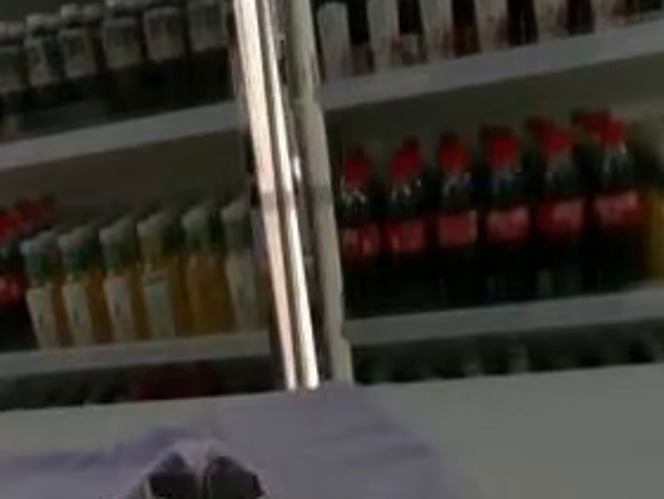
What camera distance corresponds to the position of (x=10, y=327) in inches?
50.29

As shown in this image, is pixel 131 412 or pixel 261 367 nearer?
pixel 131 412

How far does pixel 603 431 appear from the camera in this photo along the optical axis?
1.863 ft

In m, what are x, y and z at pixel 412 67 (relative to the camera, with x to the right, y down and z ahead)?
(0.105, -0.254, 1.152)

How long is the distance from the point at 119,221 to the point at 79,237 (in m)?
0.08

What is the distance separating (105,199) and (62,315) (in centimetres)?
36.1

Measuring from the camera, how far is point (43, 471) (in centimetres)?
57.0

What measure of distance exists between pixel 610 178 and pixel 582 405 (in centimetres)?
59.9

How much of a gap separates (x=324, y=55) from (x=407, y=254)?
318 mm

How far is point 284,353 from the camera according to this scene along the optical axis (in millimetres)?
1101

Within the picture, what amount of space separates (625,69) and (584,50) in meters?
0.35

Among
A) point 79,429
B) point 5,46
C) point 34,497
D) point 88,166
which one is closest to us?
point 34,497

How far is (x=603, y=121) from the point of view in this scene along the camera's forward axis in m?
1.25

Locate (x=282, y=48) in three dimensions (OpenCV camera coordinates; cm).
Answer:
(-7.8, -29.5, 117.3)

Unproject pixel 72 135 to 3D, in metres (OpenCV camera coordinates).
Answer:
(-0.411, -0.181, 1.190)

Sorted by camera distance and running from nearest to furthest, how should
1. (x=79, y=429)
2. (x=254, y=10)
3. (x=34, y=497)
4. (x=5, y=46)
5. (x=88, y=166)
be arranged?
(x=34, y=497), (x=79, y=429), (x=254, y=10), (x=5, y=46), (x=88, y=166)

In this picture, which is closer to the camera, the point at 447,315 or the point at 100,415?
the point at 100,415

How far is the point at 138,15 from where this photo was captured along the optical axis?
122.6 cm

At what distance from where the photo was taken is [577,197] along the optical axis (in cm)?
115.2

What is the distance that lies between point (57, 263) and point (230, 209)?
0.32 metres

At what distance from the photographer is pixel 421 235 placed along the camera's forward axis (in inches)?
46.50

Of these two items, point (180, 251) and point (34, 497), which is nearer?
point (34, 497)

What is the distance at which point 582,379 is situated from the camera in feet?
2.18
